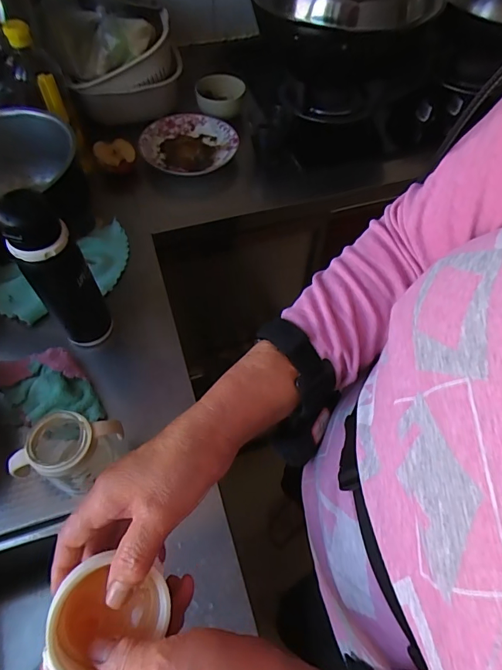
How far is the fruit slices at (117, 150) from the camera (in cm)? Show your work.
Edges: (94, 156), (135, 149)
Actual span ≈ 7.9 cm
Apparent span = √((135 − 94)² + (156 − 149)²) = 42 px
Focal length ≈ 410 px
Depth = focal length × actual span / apparent span = 410 × 7.9 / 42 = 77.1 cm
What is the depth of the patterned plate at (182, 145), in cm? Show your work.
Edges: (138, 144), (239, 144)
Actual span ≈ 20.9 cm
Apparent span = 239 − 138 = 101 px
Depth = focal length × actual span / apparent span = 410 × 20.9 / 101 = 84.8 cm
